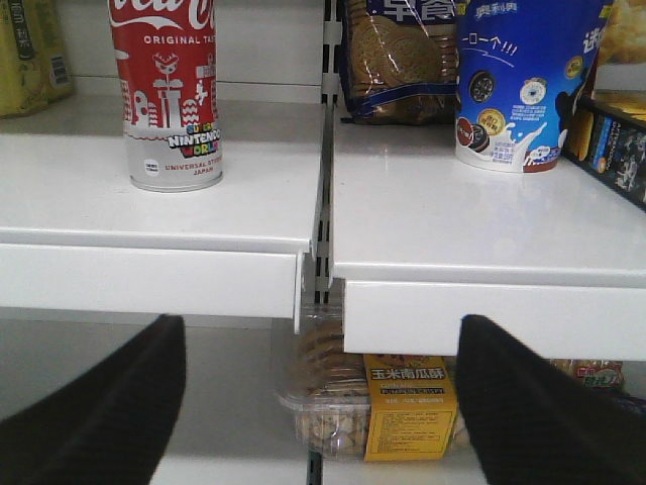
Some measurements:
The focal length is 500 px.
sideways and up-down fingertip shift to the yellow label at (414, 399) (centimetres) ... 7.8 right, 21.4 down
fingertip plane to the yellow label at (414, 399) (centimetres) ... 23.6
